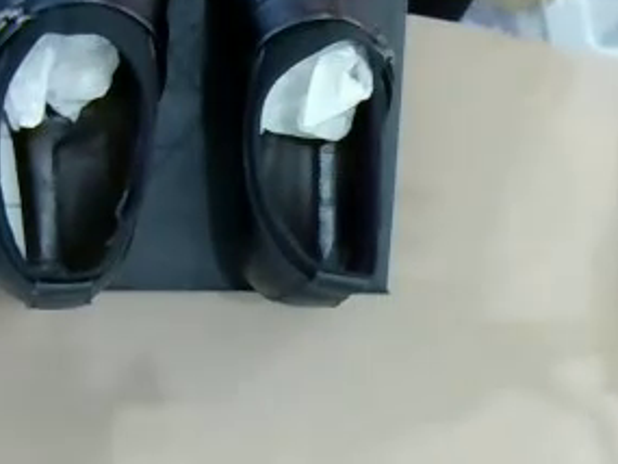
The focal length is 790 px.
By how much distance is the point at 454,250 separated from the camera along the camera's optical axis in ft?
1.79

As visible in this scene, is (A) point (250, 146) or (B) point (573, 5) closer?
(A) point (250, 146)

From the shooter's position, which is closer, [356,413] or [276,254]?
[276,254]

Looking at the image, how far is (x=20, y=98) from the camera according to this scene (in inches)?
12.43

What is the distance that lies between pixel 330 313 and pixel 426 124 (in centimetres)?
15.4

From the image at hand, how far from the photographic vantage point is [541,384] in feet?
1.81

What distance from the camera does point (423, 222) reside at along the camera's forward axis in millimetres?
540

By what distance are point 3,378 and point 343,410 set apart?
8.44 inches

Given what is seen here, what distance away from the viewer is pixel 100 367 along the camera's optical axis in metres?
0.45

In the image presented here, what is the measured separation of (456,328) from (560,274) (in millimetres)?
102

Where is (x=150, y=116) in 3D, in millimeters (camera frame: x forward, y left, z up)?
(322, 65, 49)

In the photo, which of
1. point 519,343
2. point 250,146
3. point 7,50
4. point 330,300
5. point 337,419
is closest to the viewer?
point 7,50

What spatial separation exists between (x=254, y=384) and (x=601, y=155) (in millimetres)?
337

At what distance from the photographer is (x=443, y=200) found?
548 mm

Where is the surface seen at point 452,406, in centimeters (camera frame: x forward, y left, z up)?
(52.4, -9.9, -11.8)

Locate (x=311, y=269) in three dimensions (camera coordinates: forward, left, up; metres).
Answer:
(0.343, -0.001, -0.016)

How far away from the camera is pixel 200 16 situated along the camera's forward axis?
1.327ft

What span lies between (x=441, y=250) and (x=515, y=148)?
0.344ft

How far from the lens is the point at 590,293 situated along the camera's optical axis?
580 mm

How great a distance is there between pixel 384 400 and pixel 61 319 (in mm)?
214

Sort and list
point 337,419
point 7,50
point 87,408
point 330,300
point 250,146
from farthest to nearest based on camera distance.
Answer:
point 337,419, point 87,408, point 330,300, point 250,146, point 7,50

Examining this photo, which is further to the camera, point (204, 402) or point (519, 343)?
point (519, 343)

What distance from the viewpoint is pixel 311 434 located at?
1.598 ft
